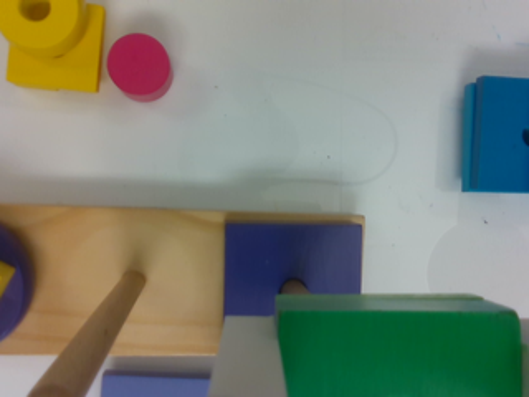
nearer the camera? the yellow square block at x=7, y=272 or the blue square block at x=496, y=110 The yellow square block is closer to the camera.
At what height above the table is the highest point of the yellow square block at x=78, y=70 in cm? It reaches 1.9 centimeters.
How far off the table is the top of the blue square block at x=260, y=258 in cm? Its top is 3.7 centimeters up.
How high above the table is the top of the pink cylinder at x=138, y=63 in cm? Its top is 2.5 centimeters up.
